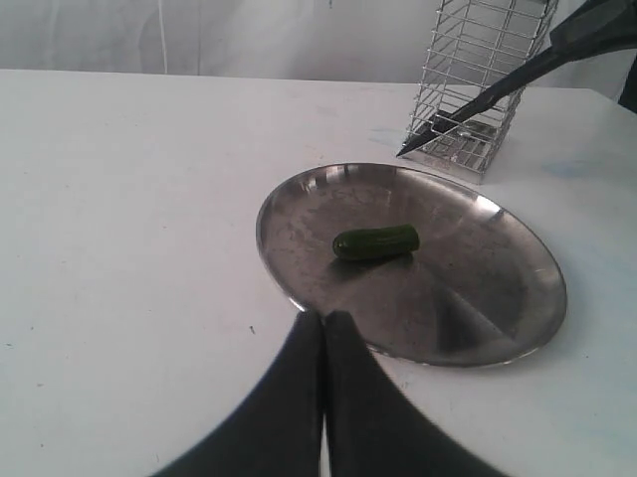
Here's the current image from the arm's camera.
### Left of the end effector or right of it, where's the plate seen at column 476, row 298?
Right.

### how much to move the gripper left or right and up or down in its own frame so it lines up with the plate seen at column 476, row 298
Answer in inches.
Right 4.9 inches, down 5.0 inches.

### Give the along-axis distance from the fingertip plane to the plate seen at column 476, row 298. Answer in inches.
9.5 inches.

